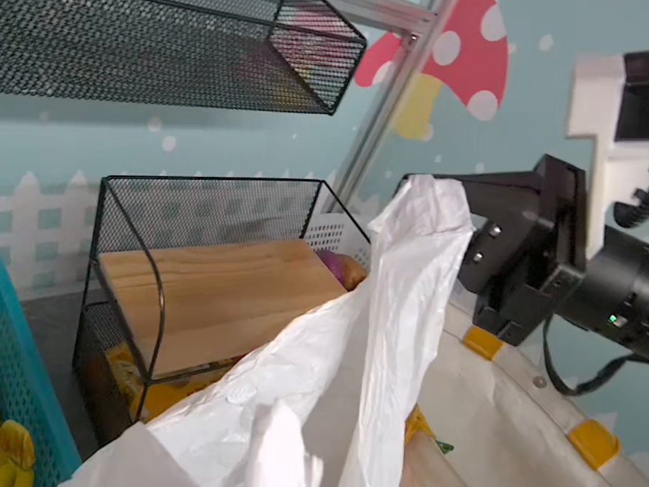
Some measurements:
Where along the depth axis is the spot at x=46, y=388, counting from the camera, in mm? Digits only.
403
Where along the depth axis is the spot at x=202, y=360, counting from the camera, in mm? Digits only.
436
Where along the depth axis is the spot at x=460, y=49, counting from the camera, in mm? Digits only.
824
Where along the depth axis is the spot at x=422, y=103, counting from the camera, in mm? Digits only.
873
Where along the depth axis is the spot at x=452, y=194, counting from the camera, in mm? Digits only.
298
Where along the depth axis is the spot at x=392, y=167, counting from the camera, in mm? Digits only.
922
